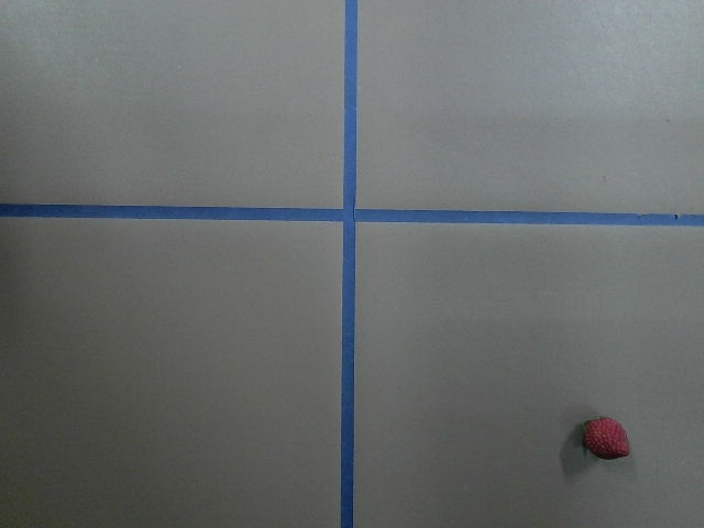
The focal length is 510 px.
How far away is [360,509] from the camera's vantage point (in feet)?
1.30

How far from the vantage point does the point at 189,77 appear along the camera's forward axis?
0.40m

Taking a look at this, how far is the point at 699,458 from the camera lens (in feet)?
1.34

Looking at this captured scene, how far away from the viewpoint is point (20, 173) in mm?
392

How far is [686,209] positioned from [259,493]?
0.41 meters

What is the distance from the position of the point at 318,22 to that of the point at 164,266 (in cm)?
22.6

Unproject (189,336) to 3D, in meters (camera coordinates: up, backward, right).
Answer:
(-0.053, -0.395, -0.125)

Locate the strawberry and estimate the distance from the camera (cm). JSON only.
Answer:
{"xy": [606, 438], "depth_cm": 37.8}

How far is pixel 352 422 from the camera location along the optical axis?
0.40 meters

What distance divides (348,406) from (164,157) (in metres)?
0.24

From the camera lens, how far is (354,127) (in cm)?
40.3

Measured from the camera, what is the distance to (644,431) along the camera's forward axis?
0.41 m

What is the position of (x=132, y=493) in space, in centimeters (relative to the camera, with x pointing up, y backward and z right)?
(-17.3, -39.0, -16.8)

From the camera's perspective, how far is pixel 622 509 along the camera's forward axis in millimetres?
406

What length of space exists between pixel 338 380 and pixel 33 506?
0.25 meters
